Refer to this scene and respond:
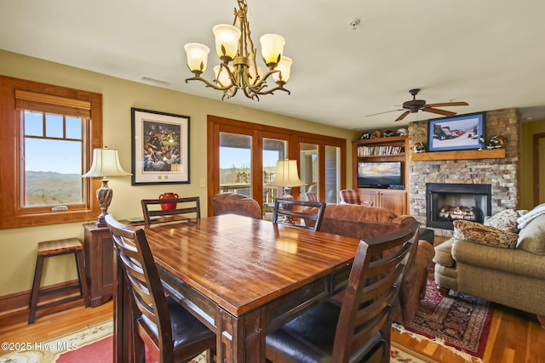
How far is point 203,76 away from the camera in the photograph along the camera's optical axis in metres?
3.05

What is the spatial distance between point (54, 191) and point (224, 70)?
2.24 metres

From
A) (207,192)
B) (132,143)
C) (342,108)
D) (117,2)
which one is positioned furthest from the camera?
(342,108)

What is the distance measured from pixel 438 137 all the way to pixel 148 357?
19.5 feet

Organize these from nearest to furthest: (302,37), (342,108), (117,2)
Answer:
(117,2)
(302,37)
(342,108)

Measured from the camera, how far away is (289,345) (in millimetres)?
1078

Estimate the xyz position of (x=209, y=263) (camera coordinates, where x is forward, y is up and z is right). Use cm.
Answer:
(110, -35, -27)

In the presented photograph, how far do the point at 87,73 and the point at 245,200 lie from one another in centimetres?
219

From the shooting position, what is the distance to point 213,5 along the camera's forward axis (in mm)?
1755

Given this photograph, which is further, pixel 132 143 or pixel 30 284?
pixel 132 143

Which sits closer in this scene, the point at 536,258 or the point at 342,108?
the point at 536,258

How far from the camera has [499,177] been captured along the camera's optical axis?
15.5 ft

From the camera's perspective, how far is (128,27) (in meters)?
2.01

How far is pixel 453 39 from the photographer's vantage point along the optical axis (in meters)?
2.20

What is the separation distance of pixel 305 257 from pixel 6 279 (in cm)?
292

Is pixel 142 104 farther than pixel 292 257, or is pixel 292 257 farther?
pixel 142 104

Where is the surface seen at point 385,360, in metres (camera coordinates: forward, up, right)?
(1.21, -0.83, 0.52)

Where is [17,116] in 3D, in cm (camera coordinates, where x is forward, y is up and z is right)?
(244, 61, -239)

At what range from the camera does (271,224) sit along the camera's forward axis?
6.44 ft

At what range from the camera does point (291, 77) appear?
121 inches

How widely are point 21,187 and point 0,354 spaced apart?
1.41 m

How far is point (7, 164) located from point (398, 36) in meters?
3.62

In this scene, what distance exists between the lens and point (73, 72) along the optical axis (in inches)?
107
